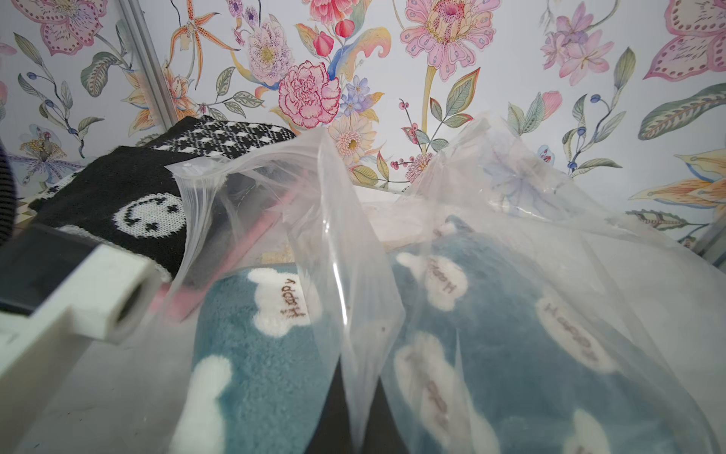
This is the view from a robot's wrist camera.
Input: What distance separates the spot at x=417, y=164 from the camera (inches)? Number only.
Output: 21.8
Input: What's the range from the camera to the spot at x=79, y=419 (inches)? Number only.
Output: 8.7
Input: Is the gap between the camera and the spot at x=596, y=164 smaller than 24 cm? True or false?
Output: False.
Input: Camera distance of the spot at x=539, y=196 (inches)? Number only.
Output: 18.8
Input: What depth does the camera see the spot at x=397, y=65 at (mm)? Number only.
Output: 482
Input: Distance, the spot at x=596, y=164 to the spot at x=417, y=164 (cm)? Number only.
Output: 30.9
